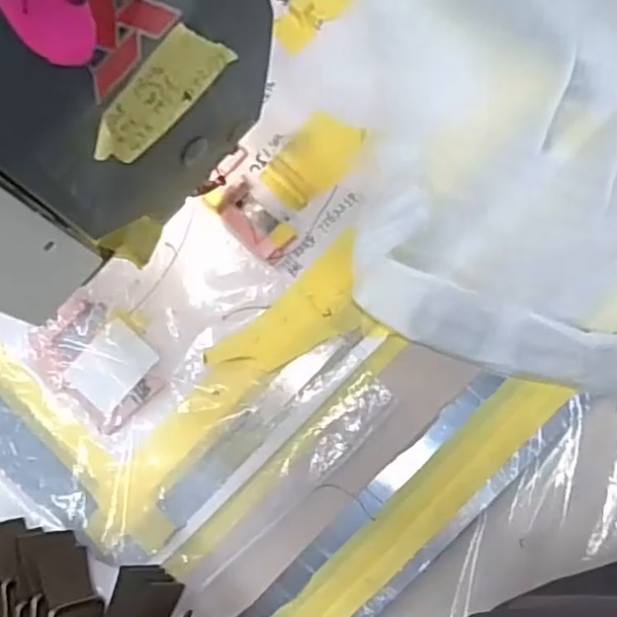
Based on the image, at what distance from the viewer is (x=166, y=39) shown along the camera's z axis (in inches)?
8.86

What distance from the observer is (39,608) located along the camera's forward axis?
1.097 feet

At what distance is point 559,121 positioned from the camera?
397 mm

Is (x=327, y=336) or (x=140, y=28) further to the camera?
(x=327, y=336)

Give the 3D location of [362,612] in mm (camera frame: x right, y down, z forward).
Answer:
(32, 177, 353)

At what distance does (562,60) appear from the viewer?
40.3 cm

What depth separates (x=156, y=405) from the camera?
1.295 ft

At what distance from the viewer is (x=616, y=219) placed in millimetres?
382

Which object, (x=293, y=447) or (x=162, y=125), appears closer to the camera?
(x=162, y=125)

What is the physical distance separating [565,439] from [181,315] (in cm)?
23.9

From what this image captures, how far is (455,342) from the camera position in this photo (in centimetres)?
37.5

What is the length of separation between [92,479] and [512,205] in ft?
0.97

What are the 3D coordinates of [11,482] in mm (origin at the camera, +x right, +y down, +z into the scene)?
(-186, 109, 394)

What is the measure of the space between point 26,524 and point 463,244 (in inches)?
12.29

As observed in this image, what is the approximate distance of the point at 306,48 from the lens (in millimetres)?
440

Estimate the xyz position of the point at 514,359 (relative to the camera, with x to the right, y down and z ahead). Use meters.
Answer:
(0.117, 0.031, 0.369)

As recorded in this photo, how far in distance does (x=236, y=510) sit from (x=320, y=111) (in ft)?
0.81

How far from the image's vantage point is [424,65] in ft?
1.36

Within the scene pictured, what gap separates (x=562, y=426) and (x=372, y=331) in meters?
0.12

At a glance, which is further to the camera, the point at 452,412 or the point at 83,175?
the point at 452,412

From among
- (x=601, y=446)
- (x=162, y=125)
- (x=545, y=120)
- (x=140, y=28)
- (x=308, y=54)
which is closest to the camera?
(x=140, y=28)

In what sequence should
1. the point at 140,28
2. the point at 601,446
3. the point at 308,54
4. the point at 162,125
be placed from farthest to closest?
1. the point at 308,54
2. the point at 601,446
3. the point at 162,125
4. the point at 140,28
